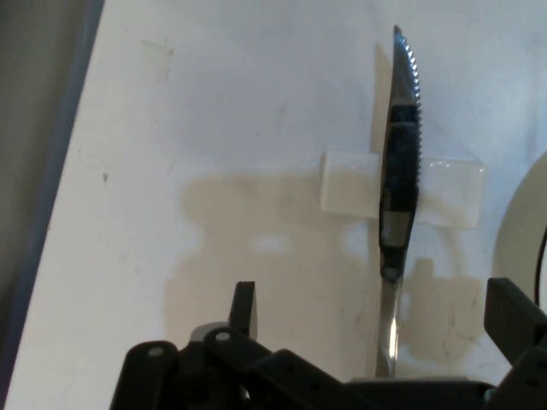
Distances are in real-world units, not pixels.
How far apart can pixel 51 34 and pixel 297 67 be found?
267mm

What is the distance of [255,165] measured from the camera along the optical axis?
263 mm

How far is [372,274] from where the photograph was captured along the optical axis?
0.829 feet

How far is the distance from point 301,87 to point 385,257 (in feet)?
0.305

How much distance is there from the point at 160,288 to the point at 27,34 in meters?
0.252

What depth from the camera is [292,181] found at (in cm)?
25.9

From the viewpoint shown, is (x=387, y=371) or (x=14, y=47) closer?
(x=387, y=371)

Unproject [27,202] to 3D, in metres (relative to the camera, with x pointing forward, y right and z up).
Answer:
(0.515, -0.243, 0.002)

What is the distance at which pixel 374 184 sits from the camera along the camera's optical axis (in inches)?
9.49

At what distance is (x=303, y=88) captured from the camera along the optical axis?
25.7 centimetres

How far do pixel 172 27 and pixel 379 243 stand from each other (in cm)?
15.2

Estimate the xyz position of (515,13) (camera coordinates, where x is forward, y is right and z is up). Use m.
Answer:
(0.237, 0.110, 0.087)

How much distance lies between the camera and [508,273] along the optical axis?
0.240 m

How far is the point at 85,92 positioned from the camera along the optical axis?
10.97 inches

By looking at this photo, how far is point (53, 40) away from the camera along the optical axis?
434mm

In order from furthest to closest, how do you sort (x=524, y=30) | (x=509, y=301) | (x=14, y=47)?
(x=14, y=47), (x=524, y=30), (x=509, y=301)

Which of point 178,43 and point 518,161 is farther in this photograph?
point 178,43

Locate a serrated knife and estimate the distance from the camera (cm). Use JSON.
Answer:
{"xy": [399, 171], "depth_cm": 22.5}
